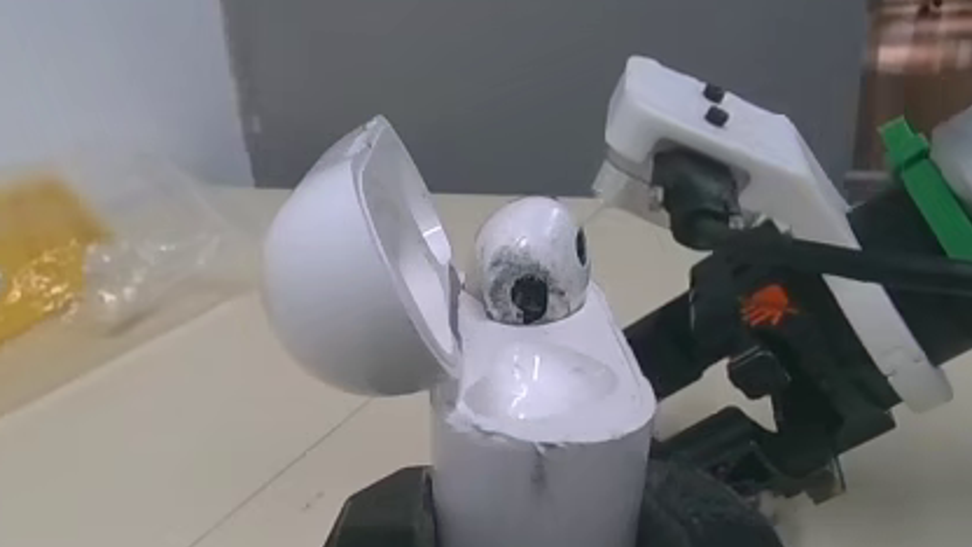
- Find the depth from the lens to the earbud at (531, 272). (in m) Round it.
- Estimated at 0.09 m.
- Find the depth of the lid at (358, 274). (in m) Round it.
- Estimated at 0.08 m.
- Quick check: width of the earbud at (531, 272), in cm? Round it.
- 1 cm, roughly.
